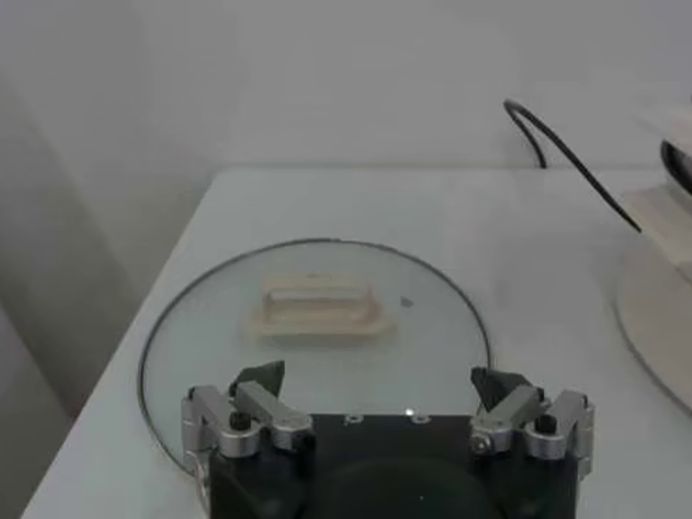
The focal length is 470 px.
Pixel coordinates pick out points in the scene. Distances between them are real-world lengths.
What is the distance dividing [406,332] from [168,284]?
0.233 m

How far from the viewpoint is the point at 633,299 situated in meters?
0.379

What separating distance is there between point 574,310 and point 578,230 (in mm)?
138

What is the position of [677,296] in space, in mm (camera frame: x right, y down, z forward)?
(234, 26, 320)

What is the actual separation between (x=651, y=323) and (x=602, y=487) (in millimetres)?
135

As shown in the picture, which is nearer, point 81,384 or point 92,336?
point 92,336

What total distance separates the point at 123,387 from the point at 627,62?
0.644 metres

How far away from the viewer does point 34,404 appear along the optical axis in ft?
2.204

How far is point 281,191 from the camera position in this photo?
590mm

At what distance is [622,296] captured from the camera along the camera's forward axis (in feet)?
1.316

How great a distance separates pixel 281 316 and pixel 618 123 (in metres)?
0.521

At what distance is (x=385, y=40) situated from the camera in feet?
1.796

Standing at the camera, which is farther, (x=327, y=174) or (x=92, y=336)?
(x=92, y=336)

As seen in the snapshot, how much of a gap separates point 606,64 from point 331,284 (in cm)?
46.3

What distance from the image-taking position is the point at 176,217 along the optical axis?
2.277 feet

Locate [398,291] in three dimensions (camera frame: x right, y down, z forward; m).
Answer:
(0.048, 0.029, 0.429)

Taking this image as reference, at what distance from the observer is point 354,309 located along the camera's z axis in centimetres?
35.8

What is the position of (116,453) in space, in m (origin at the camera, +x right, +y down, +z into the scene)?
(-0.155, 0.131, 0.313)

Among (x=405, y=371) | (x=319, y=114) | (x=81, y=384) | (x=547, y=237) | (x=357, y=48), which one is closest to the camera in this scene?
(x=405, y=371)

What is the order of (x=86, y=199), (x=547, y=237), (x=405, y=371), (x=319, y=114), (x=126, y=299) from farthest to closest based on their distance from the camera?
(x=126, y=299)
(x=86, y=199)
(x=319, y=114)
(x=547, y=237)
(x=405, y=371)

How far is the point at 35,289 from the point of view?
78.0 cm

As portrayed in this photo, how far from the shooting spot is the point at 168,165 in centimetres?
64.7

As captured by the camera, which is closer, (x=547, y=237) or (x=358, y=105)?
(x=547, y=237)
